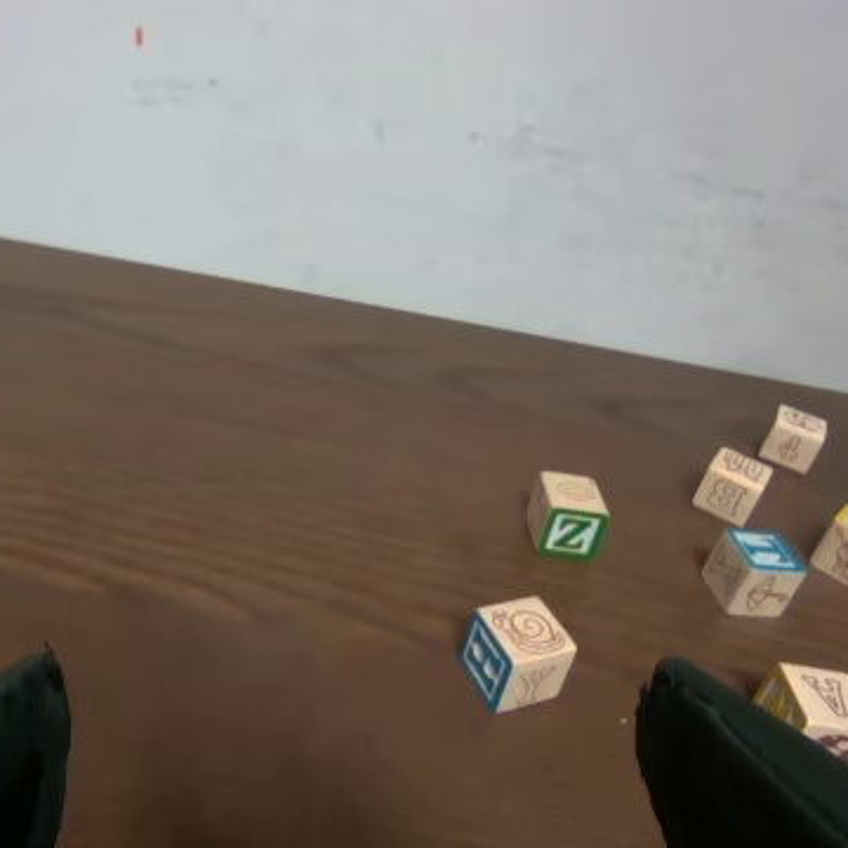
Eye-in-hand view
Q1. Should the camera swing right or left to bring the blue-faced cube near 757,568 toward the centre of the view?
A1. right

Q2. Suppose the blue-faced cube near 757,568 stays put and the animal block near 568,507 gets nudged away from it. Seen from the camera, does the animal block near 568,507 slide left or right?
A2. left

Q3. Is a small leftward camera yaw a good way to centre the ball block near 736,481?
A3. no

